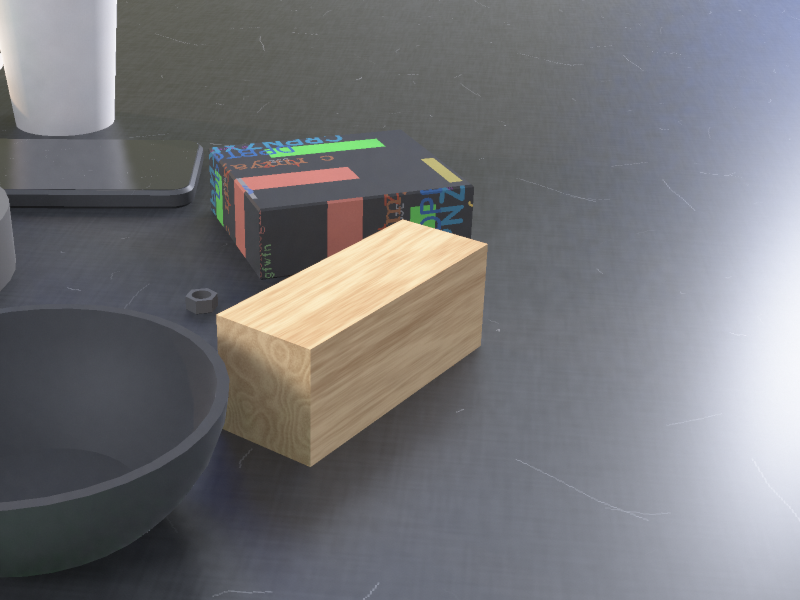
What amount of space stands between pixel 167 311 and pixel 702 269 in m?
0.202

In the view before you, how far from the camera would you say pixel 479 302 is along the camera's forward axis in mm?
385

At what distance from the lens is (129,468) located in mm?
317

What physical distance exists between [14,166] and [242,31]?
0.984ft

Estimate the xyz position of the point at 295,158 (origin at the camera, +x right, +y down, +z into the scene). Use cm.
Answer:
(-4.1, -5.6, 47.3)

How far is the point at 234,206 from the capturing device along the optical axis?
0.455 metres

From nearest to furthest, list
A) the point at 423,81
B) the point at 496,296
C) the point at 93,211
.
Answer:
1. the point at 496,296
2. the point at 93,211
3. the point at 423,81

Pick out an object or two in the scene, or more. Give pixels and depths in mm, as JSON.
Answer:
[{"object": "nut", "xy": [201, 301], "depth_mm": 407}]

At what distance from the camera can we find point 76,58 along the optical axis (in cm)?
56.0

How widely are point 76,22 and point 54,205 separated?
0.109 metres

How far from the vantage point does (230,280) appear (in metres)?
0.434

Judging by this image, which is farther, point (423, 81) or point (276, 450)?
point (423, 81)

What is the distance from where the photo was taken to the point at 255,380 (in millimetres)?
328

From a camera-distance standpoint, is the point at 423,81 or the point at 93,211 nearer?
the point at 93,211

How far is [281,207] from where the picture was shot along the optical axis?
42.6cm

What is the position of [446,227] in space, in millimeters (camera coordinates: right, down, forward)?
(18, -28, 455)

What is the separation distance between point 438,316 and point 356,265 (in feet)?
0.097

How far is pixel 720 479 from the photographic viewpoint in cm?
32.8
